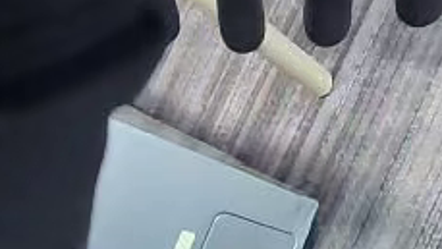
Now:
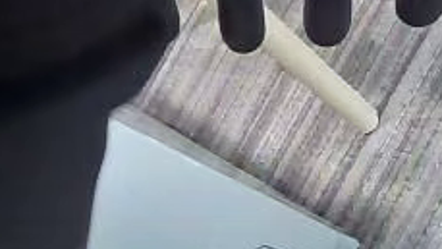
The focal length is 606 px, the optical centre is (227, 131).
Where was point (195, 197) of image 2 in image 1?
[149, 168]
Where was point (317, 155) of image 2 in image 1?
[276, 122]
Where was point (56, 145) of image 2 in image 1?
on the gripper
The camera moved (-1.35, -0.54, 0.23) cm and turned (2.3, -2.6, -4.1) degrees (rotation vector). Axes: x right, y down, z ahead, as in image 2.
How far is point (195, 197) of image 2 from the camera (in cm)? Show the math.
Match in image 1: (149, 168)
Lens distortion: small
Corrected for the turn = (149, 168) rotated by (-2.3, 2.6, 4.1) degrees = (173, 188)
Parallax in x = 173 - 195 = -22 px
Pixels from centre = 173 - 227 = -54 px
Depth = (focal length × move right - pixels from centre × move ahead) / parallax = (606 × (-1.35) - (-54) × 0.23) / (-22) = (-818.1 - (-12.42)) / (-22) = -805.68 / (-22) = 36.6 cm
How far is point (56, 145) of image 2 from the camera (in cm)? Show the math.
Match in image 1: it moves with the camera, so can't triangulate
Estimated depth ≈ 6.0 cm
